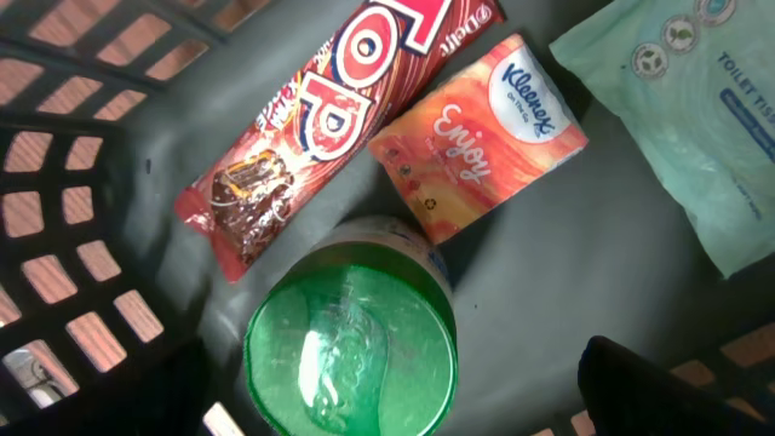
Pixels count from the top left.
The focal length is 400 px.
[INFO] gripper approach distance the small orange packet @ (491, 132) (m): 0.080
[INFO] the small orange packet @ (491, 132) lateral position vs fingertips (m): right: 0.039
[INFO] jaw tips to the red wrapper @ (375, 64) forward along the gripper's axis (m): 0.101
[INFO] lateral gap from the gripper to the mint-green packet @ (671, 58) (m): right: 0.108
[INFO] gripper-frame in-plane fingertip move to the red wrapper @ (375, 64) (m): left: 0.005 / up: 0.058
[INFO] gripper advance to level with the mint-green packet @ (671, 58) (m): 0.090
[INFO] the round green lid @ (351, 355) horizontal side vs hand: left
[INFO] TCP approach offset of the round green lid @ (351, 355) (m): 0.014
